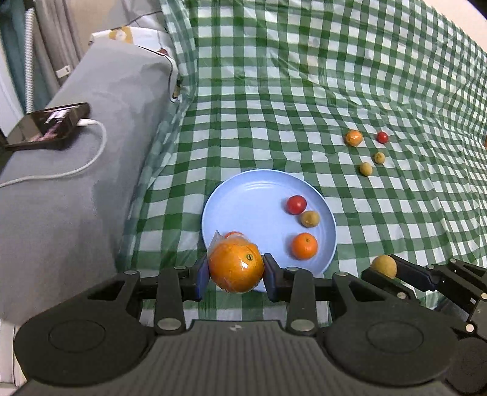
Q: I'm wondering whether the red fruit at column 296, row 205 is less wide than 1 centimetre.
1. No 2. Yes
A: 1
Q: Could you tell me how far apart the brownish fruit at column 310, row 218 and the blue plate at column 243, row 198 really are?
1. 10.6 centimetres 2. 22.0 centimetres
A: 1
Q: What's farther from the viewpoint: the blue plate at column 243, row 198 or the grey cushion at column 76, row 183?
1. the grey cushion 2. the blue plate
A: 2
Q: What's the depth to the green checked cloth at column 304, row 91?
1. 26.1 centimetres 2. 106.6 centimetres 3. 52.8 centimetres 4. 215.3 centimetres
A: 3
